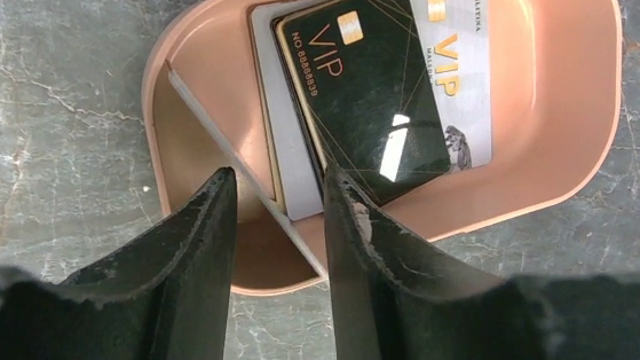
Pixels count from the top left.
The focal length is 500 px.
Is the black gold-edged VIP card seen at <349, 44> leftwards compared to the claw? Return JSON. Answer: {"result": false}
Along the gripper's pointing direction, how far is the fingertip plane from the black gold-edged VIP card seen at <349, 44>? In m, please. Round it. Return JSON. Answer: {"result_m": 0.06}
